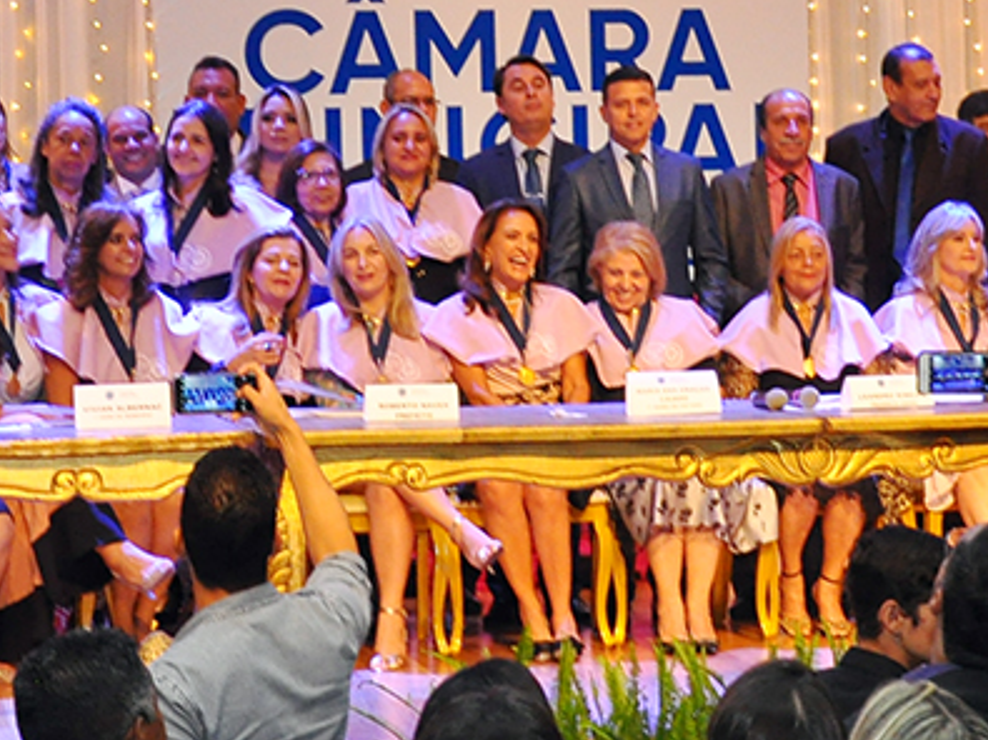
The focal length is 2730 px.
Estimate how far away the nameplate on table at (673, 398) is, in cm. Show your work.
Edges: (624, 398), (722, 396)
True span ≈ 20.7 cm
Span in the image = √((722 − 624)² + (398 − 396)²) = 98 px
Distance = focal length × true span / span in the image = 2730 × 20.7 / 98 = 576.6 cm
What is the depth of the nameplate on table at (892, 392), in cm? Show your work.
Edges: (840, 398), (931, 395)
True span ≈ 19.4 cm
Span in the image = √((931 − 840)² + (398 − 395)²) = 91 px
Distance = focal length × true span / span in the image = 2730 × 19.4 / 91 = 582.0 cm
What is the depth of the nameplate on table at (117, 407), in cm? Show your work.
Edges: (74, 410), (173, 408)
True span ≈ 19.7 cm
Span in the image = √((173 − 74)² + (410 − 408)²) = 99 px
Distance = focal length × true span / span in the image = 2730 × 19.7 / 99 = 543.2 cm
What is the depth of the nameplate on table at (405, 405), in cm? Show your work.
Edges: (363, 405), (460, 405)
True span ≈ 19.7 cm
Span in the image = 460 − 363 = 97 px
Distance = focal length × true span / span in the image = 2730 × 19.7 / 97 = 554.4 cm
